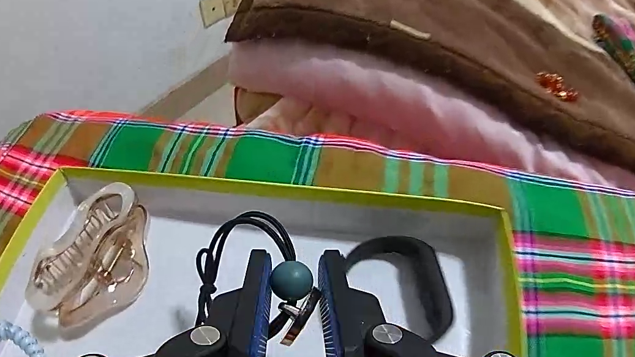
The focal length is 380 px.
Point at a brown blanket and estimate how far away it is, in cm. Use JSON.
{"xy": [493, 3], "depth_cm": 39.6}
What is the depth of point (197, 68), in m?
1.116
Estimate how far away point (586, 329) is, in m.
0.141
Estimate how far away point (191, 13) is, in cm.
100.6
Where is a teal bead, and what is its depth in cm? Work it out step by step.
Location: (292, 280)
Opposite edges: (291, 260), (291, 302)
Apparent size = 302 - 260 = 42 px
Real size ~ 1.3 cm
Distance from the camera = focal length * real size / apparent size = 380 * 1.3 / 42 = 11.8 cm
